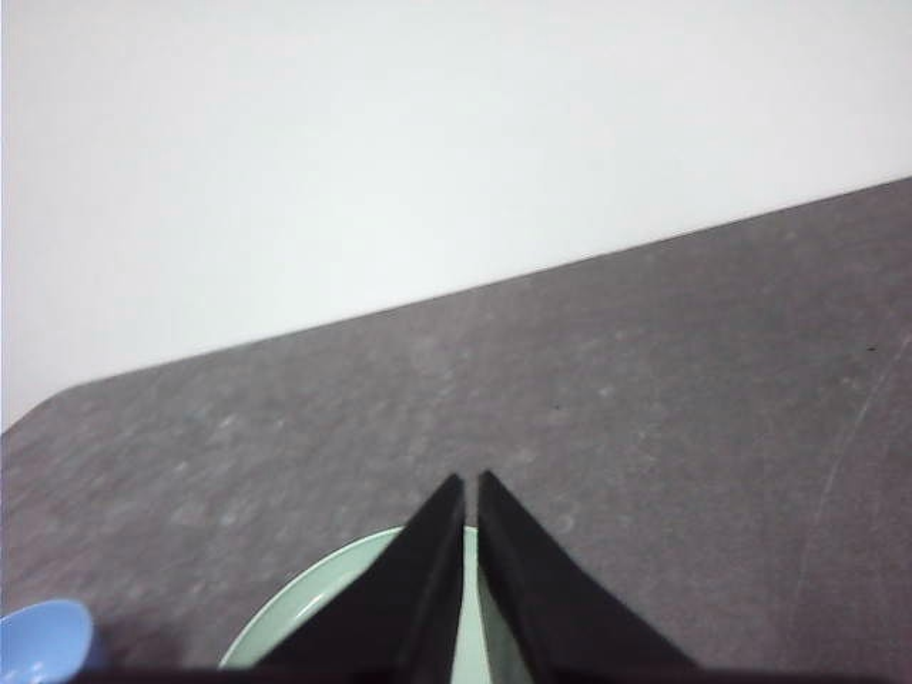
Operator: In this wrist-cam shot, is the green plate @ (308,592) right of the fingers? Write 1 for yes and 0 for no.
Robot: 0
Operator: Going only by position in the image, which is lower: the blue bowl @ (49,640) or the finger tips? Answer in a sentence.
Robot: The blue bowl @ (49,640) is lower in the image.
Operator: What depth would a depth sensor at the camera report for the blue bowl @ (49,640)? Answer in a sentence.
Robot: The depth is 42.5 centimeters.
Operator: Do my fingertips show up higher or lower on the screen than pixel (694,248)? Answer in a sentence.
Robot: In the 2D image, the fingertips appear lower than pixel (694,248).
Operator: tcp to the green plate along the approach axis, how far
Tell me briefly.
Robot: Still 21.7 centimeters.
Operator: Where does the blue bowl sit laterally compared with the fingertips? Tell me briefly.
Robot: From here, 27.8 centimeters to the left.
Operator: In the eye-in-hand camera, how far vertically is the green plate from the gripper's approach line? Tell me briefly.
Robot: Looks like 22.3 centimeters down.
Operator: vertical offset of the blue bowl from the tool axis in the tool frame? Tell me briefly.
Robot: Roughly 26.8 centimeters down.
